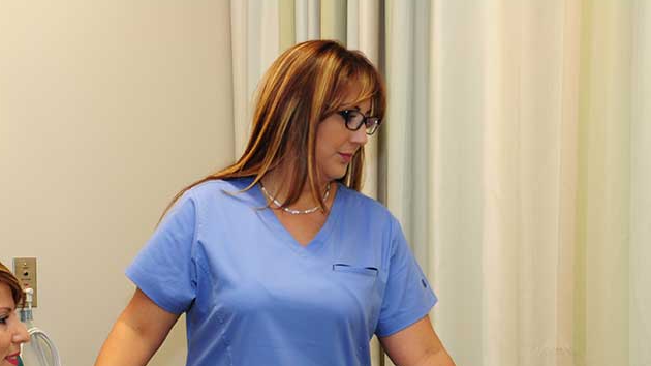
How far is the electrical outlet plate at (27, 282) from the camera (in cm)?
220.3
